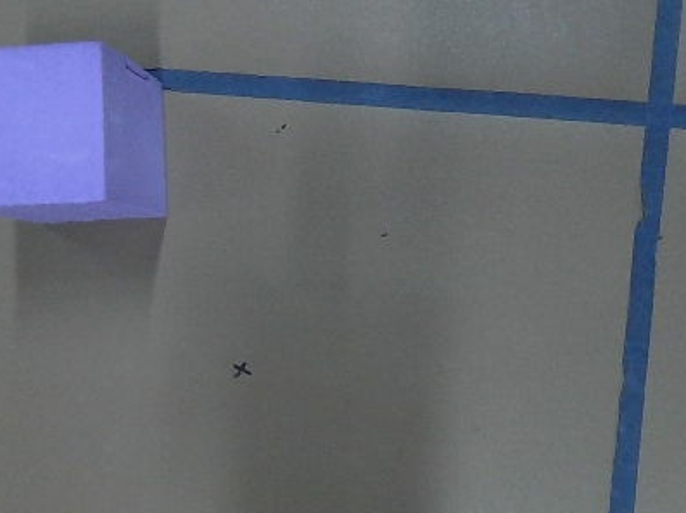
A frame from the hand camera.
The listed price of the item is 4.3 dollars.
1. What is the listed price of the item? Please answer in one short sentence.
The listed price of the item is 4.3 dollars.
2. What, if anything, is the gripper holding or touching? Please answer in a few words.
Nothing that is visible.
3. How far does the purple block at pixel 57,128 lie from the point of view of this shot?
303 millimetres
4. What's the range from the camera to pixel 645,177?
327 millimetres
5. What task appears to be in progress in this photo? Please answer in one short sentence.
No definite task can be determined, although the camera appears to be viewing a block on a marked surface.
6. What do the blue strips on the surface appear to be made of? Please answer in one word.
Tape
